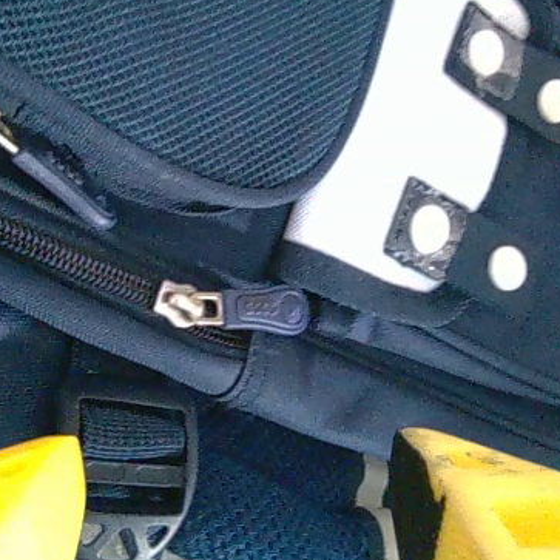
- left-right and up-down from the tool axis to the strap buckle located at [119, 486] (centimeters): 2.6 to the left, 3.7 down
- TCP to the strap buckle located at [119, 486] along tool axis (centimeters): 2.8
